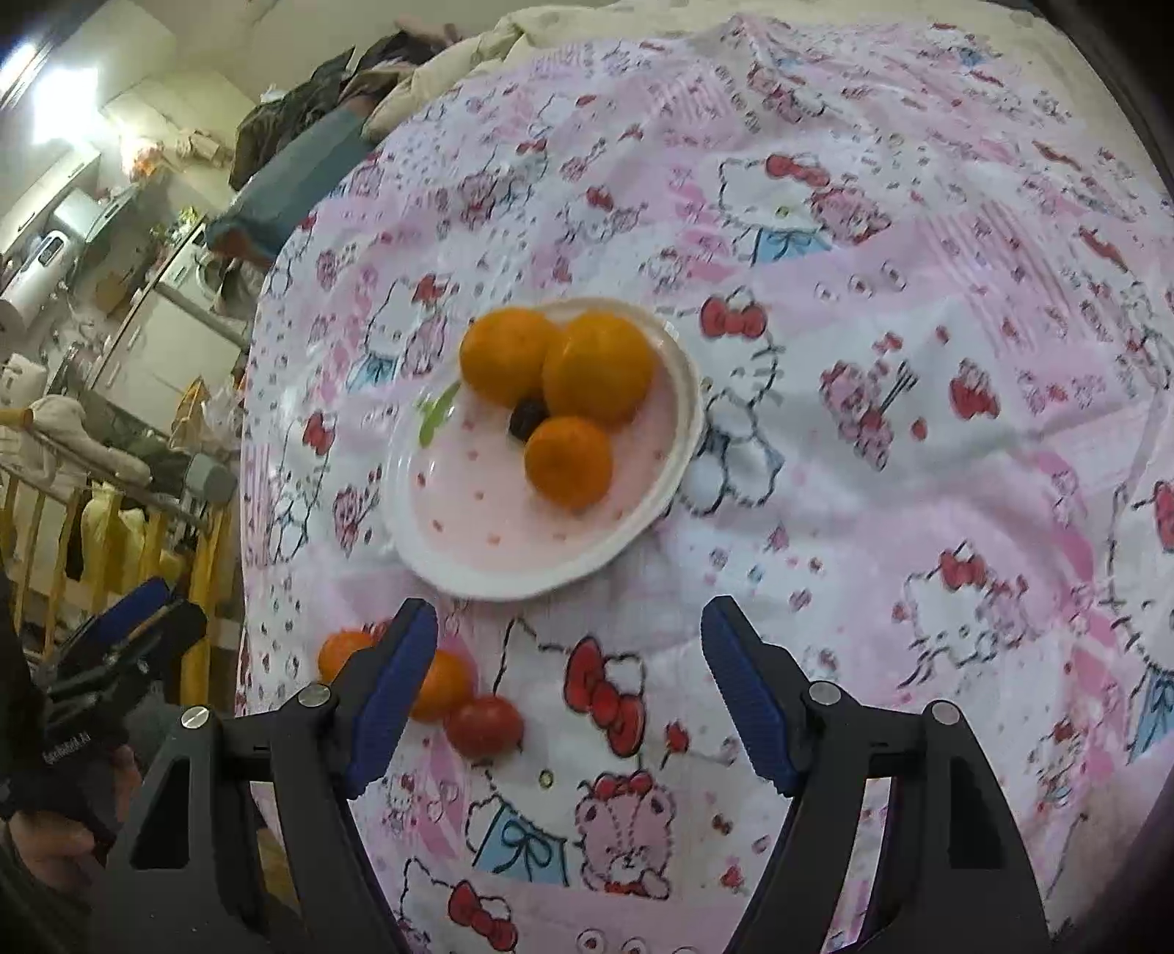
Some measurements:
> Sweeping upward from the bottom border of the picture, would the orange fruit at x=569, y=452 be reached before the red tomato at x=486, y=726?
no
> If the photo is trimmed a little at a time from the bottom, which of the orange fruit at x=569, y=452 or the red tomato at x=486, y=726 gets cut off first?
the red tomato
